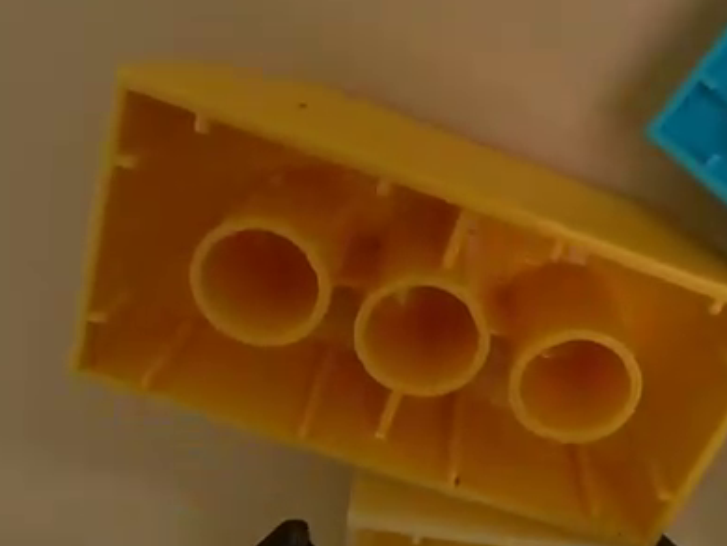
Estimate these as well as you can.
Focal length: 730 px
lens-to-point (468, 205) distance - 2.5 inches
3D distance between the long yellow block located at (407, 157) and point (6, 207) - 2.2 inches
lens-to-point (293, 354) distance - 3.1 inches
